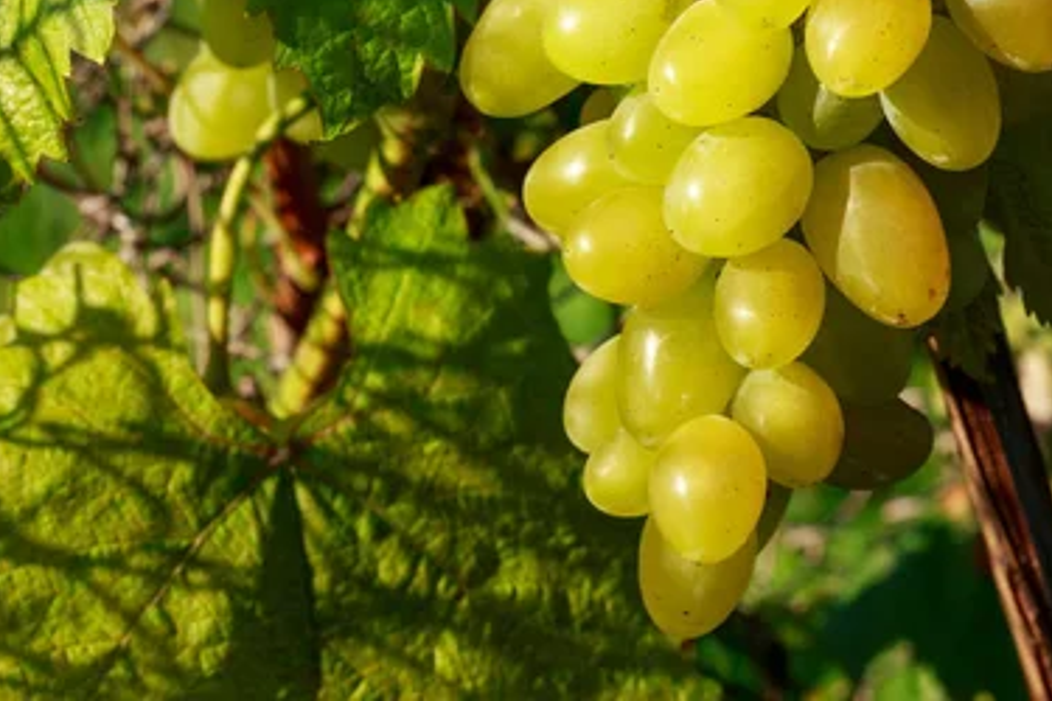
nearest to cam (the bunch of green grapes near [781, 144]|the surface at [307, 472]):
The bunch of green grapes near [781, 144]
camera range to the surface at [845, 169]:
0.420 metres
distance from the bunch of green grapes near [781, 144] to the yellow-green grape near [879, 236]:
0.021 metres
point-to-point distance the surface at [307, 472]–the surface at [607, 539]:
0.056 metres
